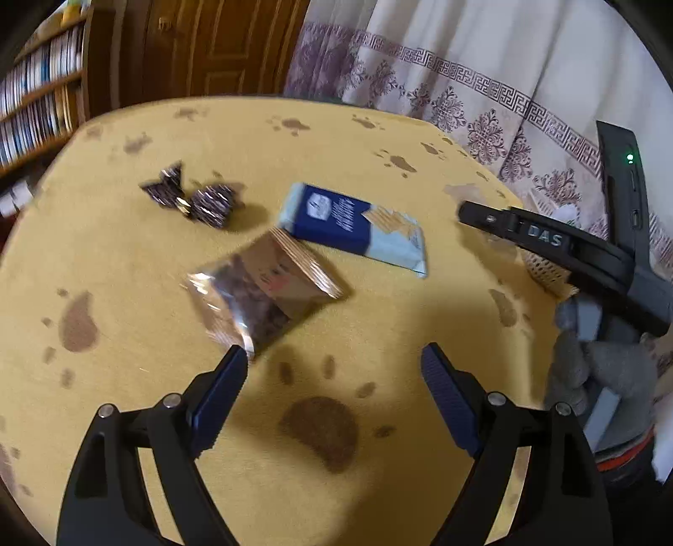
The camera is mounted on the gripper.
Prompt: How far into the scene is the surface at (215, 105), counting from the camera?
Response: 31.8 centimeters

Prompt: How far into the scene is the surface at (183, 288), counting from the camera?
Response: 14.4 centimeters

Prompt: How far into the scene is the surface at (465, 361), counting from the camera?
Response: 17.1 centimeters

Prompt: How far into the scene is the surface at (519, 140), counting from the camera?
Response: 38.0 centimeters

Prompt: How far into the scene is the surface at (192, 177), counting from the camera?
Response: 20.6 centimeters

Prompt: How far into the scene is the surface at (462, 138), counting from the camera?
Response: 51.6 centimeters

